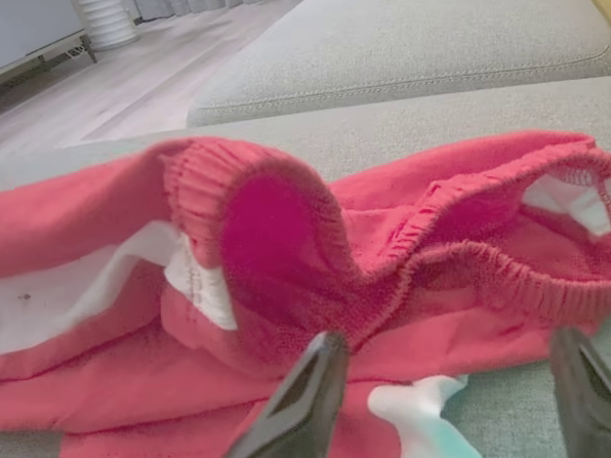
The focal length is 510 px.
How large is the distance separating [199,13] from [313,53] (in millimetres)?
3642

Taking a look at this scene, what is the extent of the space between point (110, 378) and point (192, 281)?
59mm

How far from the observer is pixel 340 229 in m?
0.152

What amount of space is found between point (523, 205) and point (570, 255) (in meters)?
0.026

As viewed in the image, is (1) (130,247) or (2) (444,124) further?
(2) (444,124)

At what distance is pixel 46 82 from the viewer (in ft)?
10.181

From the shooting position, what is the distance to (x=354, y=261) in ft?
0.524

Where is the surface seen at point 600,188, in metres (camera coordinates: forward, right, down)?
(0.158, 0.099, -0.016)

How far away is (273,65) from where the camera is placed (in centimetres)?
69.4

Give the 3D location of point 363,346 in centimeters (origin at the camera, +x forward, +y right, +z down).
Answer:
(16.0, 1.8, 3.7)

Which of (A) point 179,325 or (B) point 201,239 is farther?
(A) point 179,325

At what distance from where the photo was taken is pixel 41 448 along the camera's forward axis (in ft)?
0.642

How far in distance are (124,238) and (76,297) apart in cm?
3.9

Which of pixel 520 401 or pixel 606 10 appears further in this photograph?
pixel 606 10

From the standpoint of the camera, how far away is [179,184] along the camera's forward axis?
13.9 cm

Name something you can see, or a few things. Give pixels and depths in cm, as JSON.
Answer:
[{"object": "garment", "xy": [420, 254], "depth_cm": 16.1}]

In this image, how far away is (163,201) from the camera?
15.0 cm

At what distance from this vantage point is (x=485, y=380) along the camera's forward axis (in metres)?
0.150
